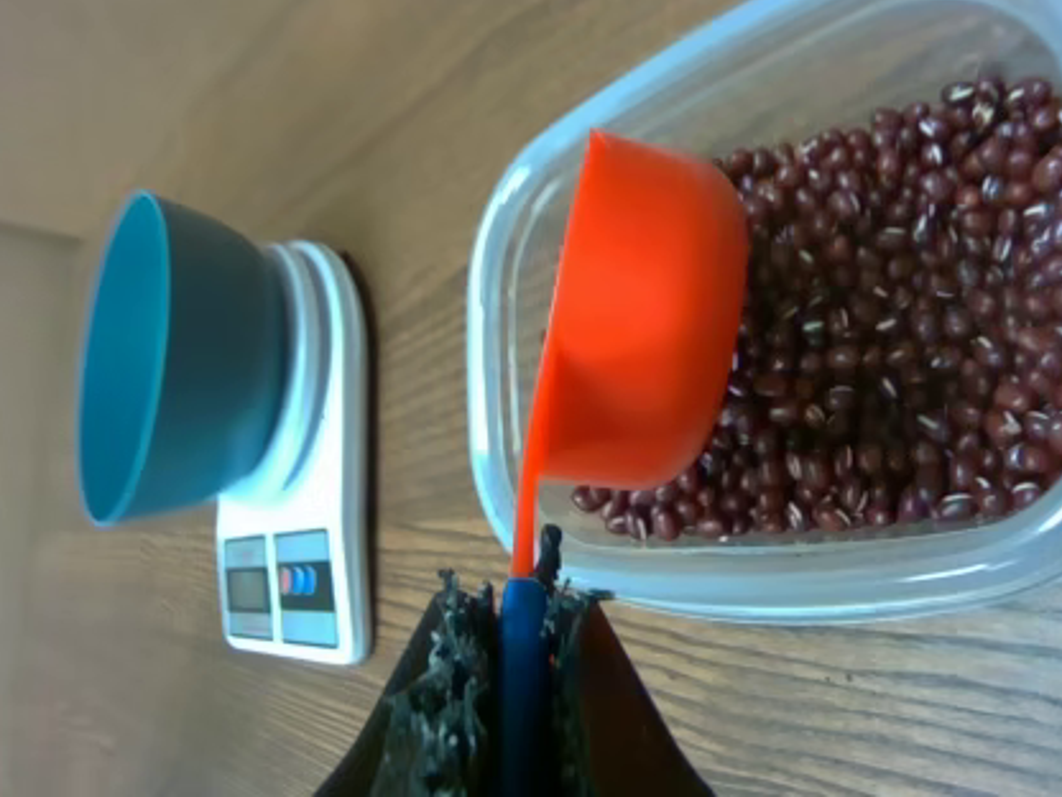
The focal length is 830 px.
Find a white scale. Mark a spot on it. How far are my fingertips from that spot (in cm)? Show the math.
Where the fingertips would meet: pixel (540, 638), depth ≈ 9.5 cm
White scale: pixel (289, 527), depth ≈ 42.3 cm
Ahead = object depth − fingertip depth = 42.3 − 9.5 = 32.8 cm
Right of the fingertips ≈ -12.9 cm
Down from the fingertips ≈ 6.4 cm
Total distance = √(ahead² + right² + down²) = √(32.8² + (-12.9)² + 6.4²) = 35.8 cm
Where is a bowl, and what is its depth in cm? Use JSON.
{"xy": [943, 3], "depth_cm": 15.0}
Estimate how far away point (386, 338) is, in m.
0.419
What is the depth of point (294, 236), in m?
0.531
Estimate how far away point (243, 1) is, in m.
0.604
